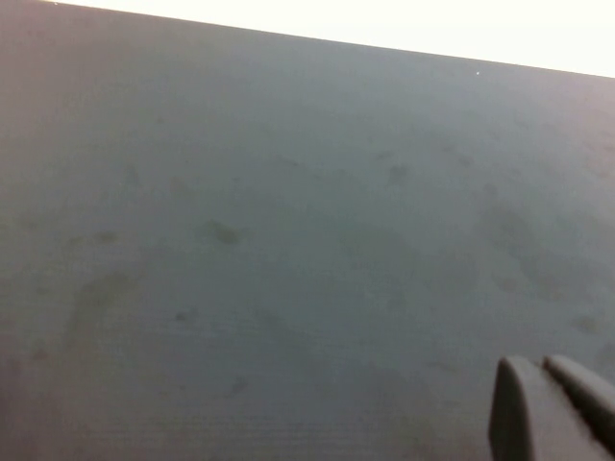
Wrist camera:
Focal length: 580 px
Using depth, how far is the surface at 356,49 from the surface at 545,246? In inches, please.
roughly 10in
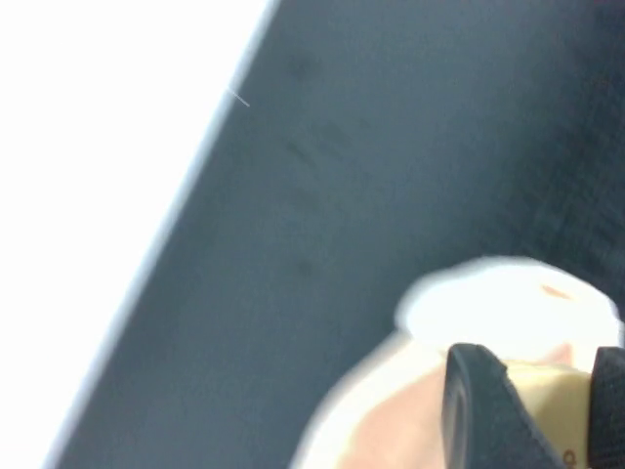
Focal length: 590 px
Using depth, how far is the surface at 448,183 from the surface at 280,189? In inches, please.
roughly 3in
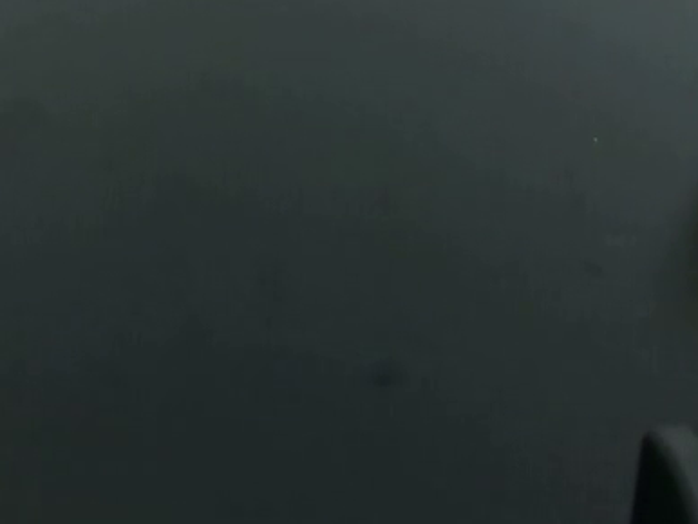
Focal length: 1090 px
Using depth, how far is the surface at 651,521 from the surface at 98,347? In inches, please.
roughly 7in
